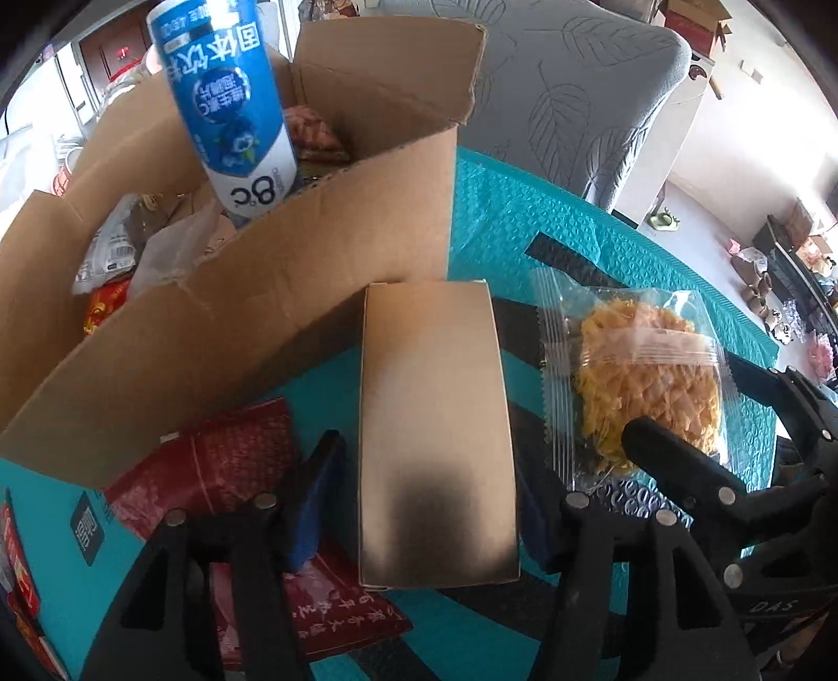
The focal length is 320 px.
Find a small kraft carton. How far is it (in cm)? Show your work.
Location: (438, 435)
Edge pixels: (359, 438), (510, 431)
Apparent span = √((510 − 359)² + (438 − 431)²) = 151 px
True span ≈ 4.6 cm
Depth = focal length × true span / apparent span = 320 × 4.6 / 151 = 9.7 cm
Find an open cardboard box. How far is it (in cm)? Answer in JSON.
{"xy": [252, 315], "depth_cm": 8.7}
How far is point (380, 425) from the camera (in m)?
0.095
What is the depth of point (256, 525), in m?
0.065
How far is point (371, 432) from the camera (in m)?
0.094
